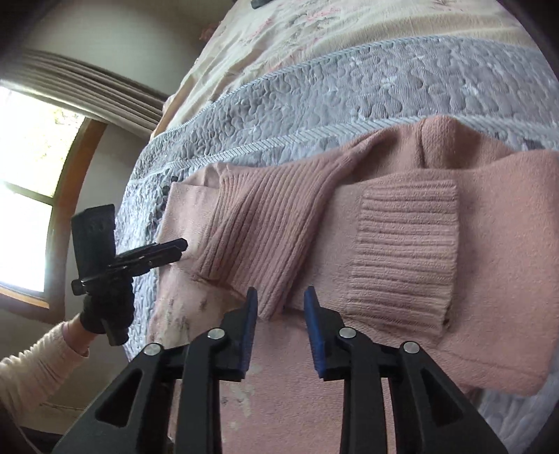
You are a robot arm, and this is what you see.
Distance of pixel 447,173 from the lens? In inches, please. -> 4.2
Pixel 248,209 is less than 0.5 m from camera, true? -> Yep
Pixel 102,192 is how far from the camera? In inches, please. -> 39.3
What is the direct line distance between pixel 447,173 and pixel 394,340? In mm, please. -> 115
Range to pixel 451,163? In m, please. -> 0.106
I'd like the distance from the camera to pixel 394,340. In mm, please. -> 113
